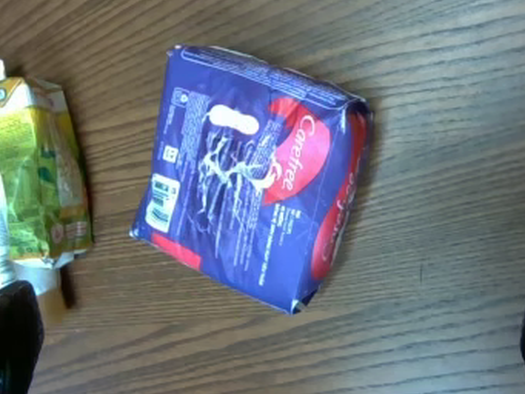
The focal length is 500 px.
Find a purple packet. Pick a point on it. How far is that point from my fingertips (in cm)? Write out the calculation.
Where the fingertips would meet: at (277, 311), depth ≈ 9.5 cm
Purple packet: at (260, 143), depth ≈ 26.9 cm
Forward = object depth - fingertip depth = 26.9 - 9.5 = 17.4 cm
Right of the fingertips ≈ -0.9 cm
Down from the fingertips ≈ -2.6 cm
Distance = √(forward² + right² + down²) = √(17.4² + (-0.9)² + (-2.6)²) = 17.6 cm
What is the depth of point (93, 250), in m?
0.399
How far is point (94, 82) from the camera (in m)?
0.389
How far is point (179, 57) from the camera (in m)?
0.296
